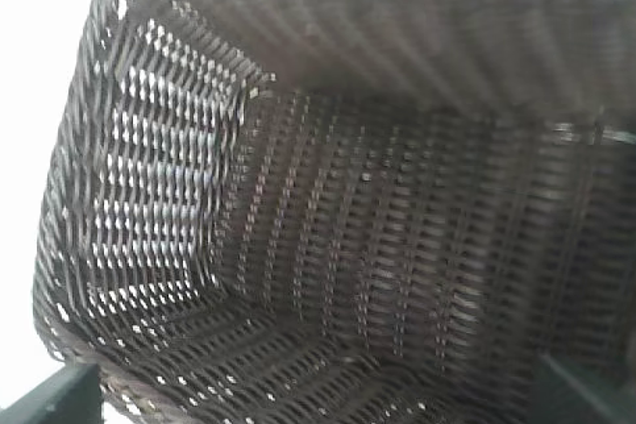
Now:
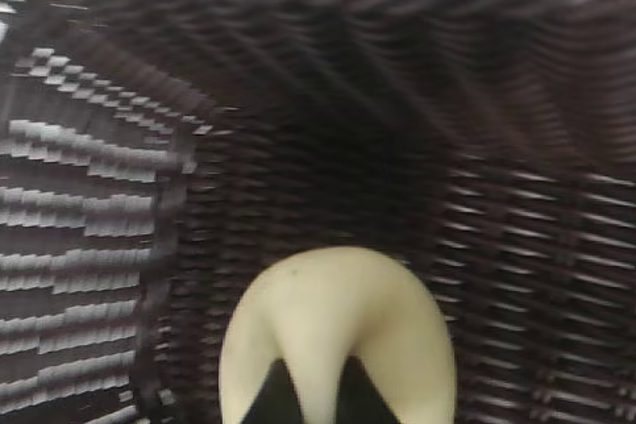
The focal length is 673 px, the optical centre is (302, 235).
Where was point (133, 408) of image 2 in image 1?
[189, 283]
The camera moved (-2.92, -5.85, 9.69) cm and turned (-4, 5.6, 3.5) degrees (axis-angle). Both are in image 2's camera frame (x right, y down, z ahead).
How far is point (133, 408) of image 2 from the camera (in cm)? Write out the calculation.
Match in image 1: (189, 283)
Lens distortion: small
Corrected for the turn = (189, 283) rotated by (4, -5.6, -3.5) degrees = (122, 245)
Disparity in y = 245 - 408 = -163 px
Pixels from centre = 245 - 235 = 10 px
Depth = (focal length * move down - pixels from centre * move ahead) / disparity = (673 * (-5.85) - 10 * 9.69) / (-163) = (-3937.05 - 96.9) / (-163) = -4033.95 / (-163) = 24.7 cm
